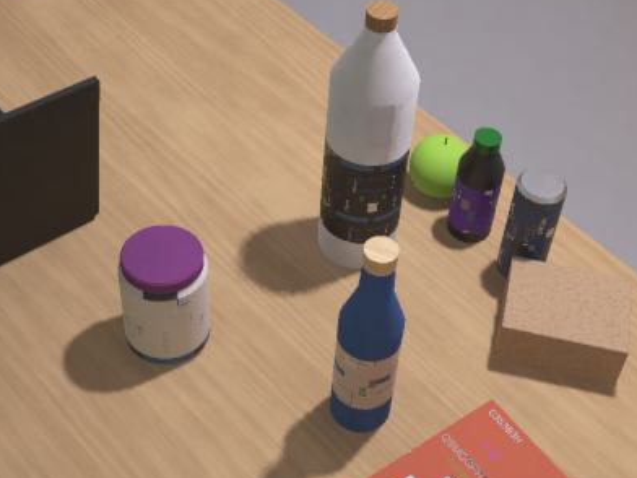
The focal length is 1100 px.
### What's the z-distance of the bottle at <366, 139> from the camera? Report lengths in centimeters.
approximately 107.0 centimetres

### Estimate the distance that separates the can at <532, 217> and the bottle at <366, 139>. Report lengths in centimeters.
approximately 19.7 centimetres

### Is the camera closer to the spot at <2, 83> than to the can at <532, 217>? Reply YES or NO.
NO

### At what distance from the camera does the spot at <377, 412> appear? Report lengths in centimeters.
approximately 104.5 centimetres

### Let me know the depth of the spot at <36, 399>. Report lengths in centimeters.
approximately 107.4 centimetres

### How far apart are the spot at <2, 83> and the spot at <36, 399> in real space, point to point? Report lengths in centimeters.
approximately 48.2 centimetres

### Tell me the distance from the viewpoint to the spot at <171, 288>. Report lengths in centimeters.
approximately 102.4 centimetres

